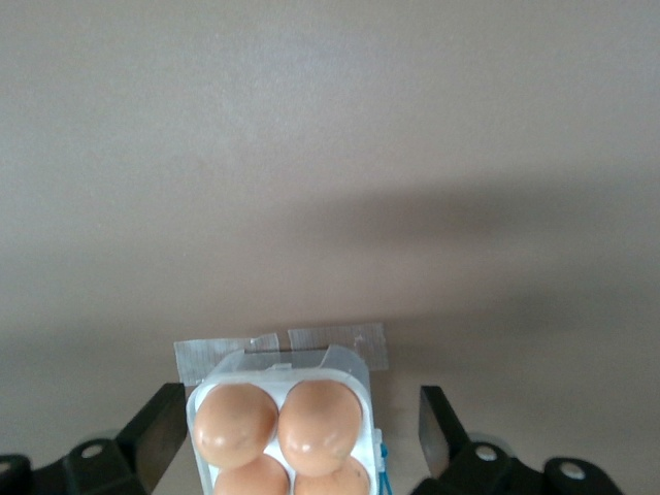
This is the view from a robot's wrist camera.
Compute the norm of the vector from the surface at column 454, row 211 to the surface at column 221, row 76.

14.4 centimeters.

How far from the surface at column 573, row 413 is the surface at column 306, row 354?

16.2 centimeters.

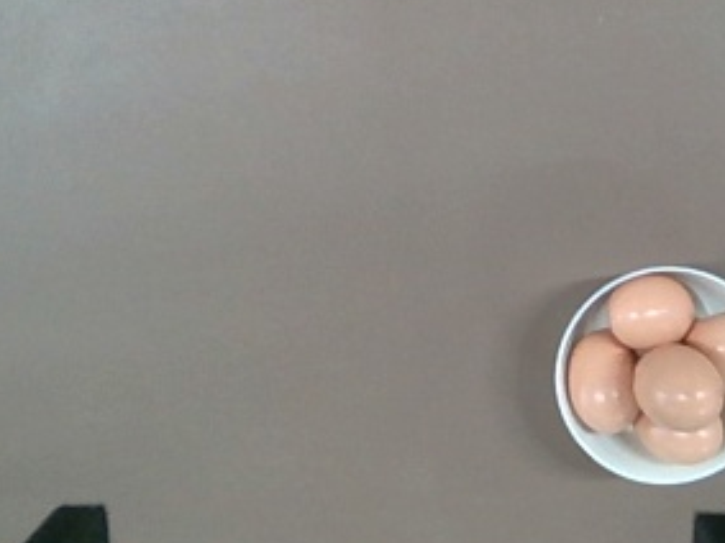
Compute the norm of the vector from the surface at column 582, row 444 to the surface at column 3, row 37.

39.3 centimeters.

How far from the surface at column 270, row 531 is the surface at column 219, row 162?

22.0 centimeters.

